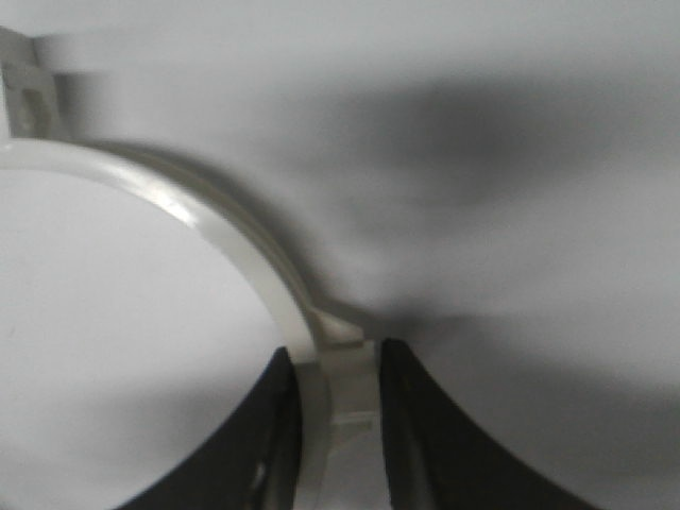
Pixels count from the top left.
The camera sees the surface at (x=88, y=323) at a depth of 12.7 centimetres.
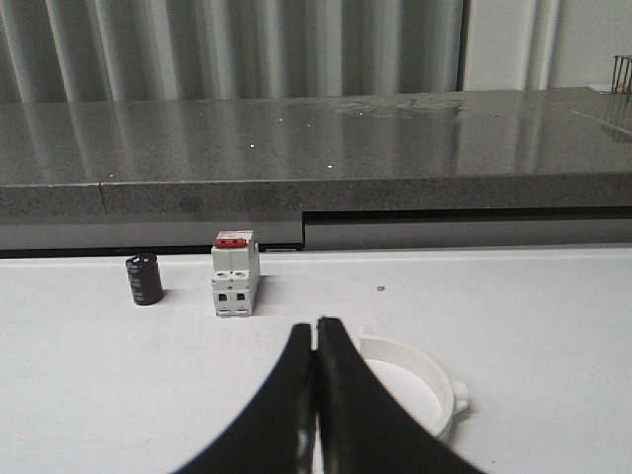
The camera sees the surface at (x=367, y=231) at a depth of 59.9 centimetres.
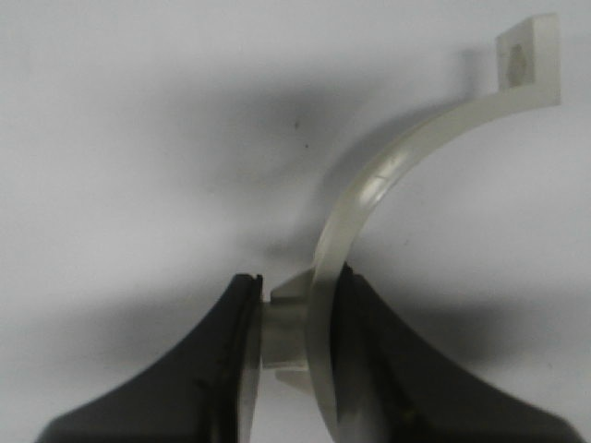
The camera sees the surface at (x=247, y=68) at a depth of 14.1 centimetres.
